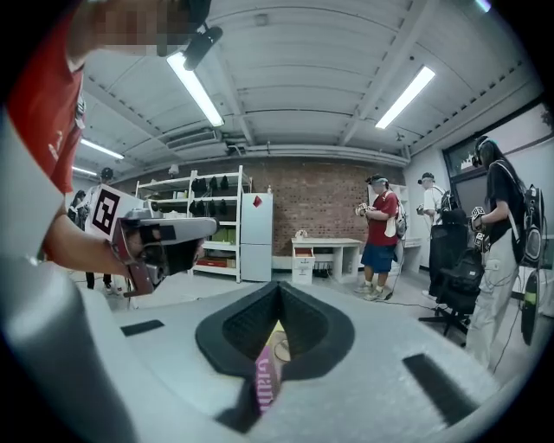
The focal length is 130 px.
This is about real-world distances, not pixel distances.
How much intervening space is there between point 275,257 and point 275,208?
40.16 inches

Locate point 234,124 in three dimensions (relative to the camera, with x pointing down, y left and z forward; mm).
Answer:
(-1826, 851, 2146)

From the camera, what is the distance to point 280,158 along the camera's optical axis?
277.4 cm

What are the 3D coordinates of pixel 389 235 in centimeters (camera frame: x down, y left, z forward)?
(21.6, -133.9, 126.7)

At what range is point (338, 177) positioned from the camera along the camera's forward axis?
267.3 centimetres

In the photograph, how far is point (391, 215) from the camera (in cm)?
124.1

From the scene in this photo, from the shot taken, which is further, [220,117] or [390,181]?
[390,181]

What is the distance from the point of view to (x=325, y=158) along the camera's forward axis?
8.920ft

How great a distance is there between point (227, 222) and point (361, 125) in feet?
10.13

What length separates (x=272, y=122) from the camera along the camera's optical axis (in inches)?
84.46

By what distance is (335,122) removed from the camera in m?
2.00

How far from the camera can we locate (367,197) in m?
2.60

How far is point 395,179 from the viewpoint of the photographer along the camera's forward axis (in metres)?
2.58

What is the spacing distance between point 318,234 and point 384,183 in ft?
5.14

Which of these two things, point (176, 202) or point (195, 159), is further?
point (195, 159)

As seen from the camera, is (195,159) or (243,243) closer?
(243,243)

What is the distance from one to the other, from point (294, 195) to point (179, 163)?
3.19 m
